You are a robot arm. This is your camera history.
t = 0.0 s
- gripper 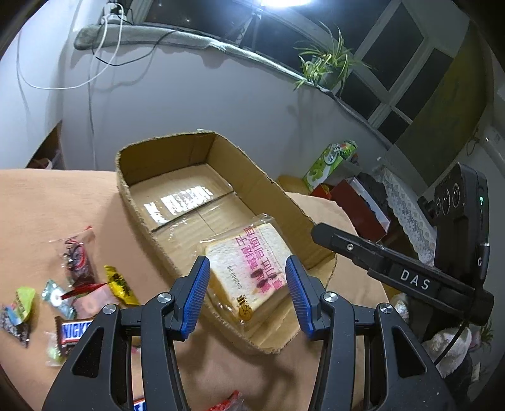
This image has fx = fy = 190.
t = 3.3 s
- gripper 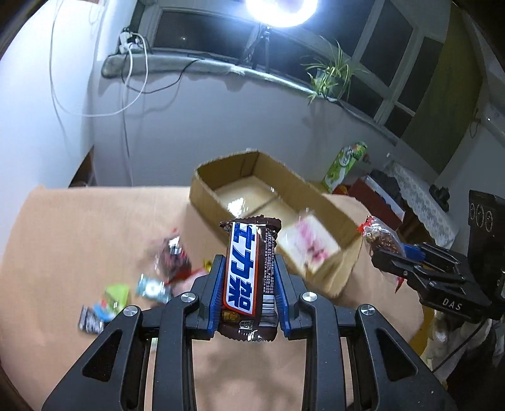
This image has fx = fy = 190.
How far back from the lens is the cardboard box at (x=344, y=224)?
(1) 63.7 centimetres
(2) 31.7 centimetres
2
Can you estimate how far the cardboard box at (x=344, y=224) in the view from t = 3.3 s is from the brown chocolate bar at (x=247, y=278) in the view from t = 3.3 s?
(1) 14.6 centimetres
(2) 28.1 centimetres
2
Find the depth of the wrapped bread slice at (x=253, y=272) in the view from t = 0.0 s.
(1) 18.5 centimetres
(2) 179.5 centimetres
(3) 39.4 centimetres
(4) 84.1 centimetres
1
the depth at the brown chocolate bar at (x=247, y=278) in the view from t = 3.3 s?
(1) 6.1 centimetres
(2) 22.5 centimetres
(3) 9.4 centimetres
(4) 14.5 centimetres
3
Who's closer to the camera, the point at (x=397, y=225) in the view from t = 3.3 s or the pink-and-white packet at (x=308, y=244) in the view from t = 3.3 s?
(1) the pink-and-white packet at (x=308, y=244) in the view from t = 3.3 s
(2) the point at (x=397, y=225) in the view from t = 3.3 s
1
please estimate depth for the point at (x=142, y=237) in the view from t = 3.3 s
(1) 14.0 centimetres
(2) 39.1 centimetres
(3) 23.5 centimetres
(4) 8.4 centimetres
3
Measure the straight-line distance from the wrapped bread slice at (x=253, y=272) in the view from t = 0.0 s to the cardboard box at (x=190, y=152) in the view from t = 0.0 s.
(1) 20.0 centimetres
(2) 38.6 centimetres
1
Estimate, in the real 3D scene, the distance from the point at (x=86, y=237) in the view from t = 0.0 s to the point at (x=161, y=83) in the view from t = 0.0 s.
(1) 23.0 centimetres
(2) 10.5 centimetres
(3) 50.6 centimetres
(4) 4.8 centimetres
3
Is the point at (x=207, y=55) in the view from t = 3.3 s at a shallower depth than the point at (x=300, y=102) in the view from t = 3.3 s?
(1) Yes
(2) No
2
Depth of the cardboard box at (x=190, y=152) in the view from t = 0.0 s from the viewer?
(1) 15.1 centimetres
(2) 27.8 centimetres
2
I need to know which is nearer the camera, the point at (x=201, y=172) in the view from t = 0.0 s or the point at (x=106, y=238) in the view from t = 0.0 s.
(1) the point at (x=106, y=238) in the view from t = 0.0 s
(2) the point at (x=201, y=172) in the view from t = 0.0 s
1
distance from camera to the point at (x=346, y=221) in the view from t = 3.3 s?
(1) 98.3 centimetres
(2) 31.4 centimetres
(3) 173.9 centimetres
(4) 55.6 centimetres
2
